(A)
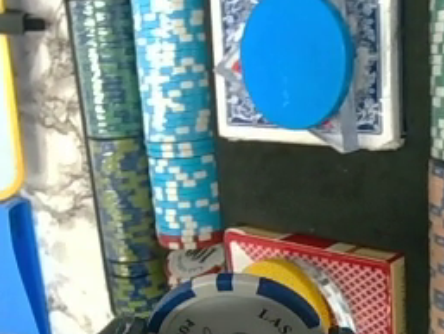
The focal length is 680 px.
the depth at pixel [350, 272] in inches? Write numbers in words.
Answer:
ten inches
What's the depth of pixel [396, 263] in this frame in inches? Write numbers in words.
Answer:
ten inches
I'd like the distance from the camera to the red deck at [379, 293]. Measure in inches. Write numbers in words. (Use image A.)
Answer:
ten inches
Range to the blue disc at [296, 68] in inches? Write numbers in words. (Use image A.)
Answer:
ten inches
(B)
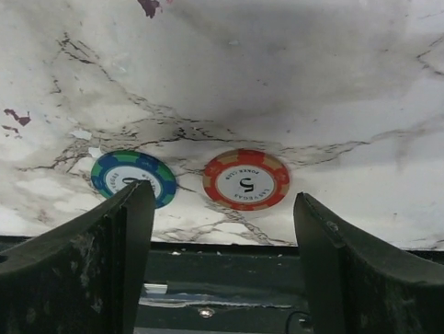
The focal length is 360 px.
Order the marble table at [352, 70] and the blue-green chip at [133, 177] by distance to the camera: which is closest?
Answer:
the marble table
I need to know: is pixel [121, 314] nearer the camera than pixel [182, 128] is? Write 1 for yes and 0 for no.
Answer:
1
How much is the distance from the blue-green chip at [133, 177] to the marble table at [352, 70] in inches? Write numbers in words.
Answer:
four inches
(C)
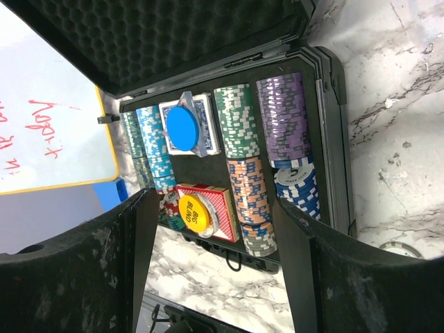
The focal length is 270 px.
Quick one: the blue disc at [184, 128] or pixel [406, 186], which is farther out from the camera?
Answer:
the blue disc at [184, 128]
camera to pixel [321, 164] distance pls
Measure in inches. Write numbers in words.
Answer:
nine inches
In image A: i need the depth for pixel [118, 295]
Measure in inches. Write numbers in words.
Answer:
fifteen inches
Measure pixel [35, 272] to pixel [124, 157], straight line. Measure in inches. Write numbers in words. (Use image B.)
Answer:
four inches
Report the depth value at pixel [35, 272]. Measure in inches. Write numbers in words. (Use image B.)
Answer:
three inches
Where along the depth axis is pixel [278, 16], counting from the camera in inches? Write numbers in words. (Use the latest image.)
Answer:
eight inches
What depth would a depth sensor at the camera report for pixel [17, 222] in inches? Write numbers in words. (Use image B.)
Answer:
eight inches
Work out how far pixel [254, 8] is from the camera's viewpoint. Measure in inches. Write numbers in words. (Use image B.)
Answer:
four inches
